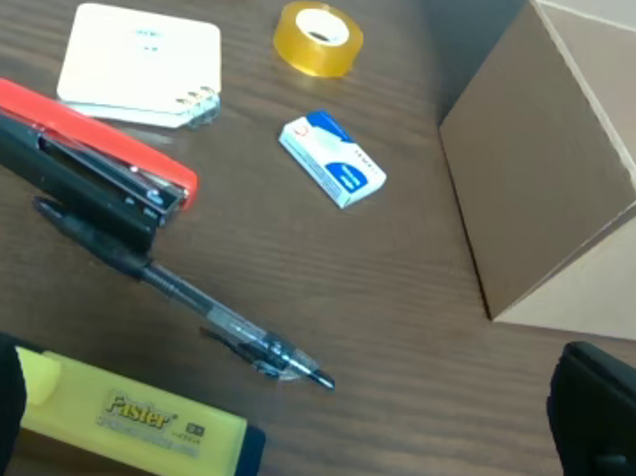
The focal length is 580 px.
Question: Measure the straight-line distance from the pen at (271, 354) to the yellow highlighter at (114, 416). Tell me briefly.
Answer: From the pen at (271, 354) to the yellow highlighter at (114, 416) it is 6.4 cm.

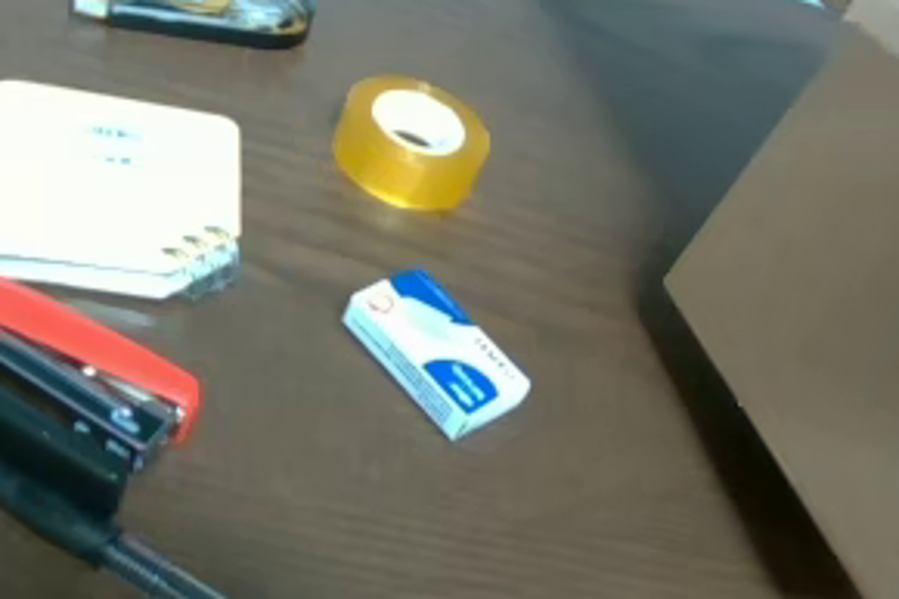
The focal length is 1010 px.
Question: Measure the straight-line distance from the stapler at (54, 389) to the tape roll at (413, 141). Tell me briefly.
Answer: From the stapler at (54, 389) to the tape roll at (413, 141) it is 17.3 cm.

